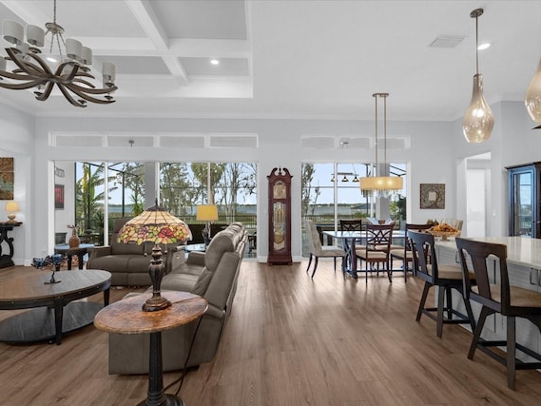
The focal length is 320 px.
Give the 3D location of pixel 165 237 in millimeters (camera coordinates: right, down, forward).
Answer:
(-626, 205, 1909)

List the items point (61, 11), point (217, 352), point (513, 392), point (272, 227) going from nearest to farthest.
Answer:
point (513, 392) < point (217, 352) < point (61, 11) < point (272, 227)

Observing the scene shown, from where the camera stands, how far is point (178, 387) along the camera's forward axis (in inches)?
87.5

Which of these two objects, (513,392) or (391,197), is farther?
(391,197)

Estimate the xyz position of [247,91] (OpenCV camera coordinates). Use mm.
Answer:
(-423, -2063, 5908)

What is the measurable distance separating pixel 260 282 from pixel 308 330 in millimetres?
2069

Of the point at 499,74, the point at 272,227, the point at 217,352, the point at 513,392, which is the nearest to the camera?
the point at 513,392

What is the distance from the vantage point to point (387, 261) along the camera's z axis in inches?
204

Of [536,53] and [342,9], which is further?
[536,53]

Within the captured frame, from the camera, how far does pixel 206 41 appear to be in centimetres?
442

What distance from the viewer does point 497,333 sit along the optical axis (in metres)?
2.82

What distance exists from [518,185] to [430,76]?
2.50m

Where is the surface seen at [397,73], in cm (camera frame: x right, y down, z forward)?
(193, -196, 481)

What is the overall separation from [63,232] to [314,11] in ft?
24.3

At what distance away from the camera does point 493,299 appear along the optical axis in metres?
2.27

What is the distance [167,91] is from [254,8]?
10.8ft

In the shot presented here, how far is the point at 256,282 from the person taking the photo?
5.24 m

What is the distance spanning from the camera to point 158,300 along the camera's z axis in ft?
6.35

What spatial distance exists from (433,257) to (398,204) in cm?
524

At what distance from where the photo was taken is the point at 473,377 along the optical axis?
2.35 meters

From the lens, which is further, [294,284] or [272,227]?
[272,227]

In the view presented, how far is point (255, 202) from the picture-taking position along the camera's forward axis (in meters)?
7.43

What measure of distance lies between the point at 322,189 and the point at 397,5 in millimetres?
4712
